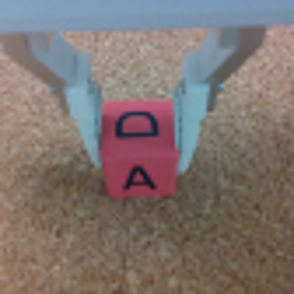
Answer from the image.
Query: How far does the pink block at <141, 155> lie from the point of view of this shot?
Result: 16.6cm
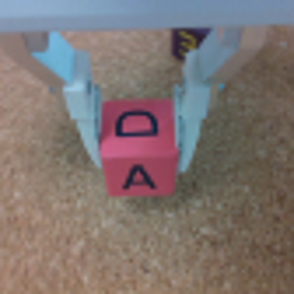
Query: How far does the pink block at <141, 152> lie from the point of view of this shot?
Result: 16.9cm
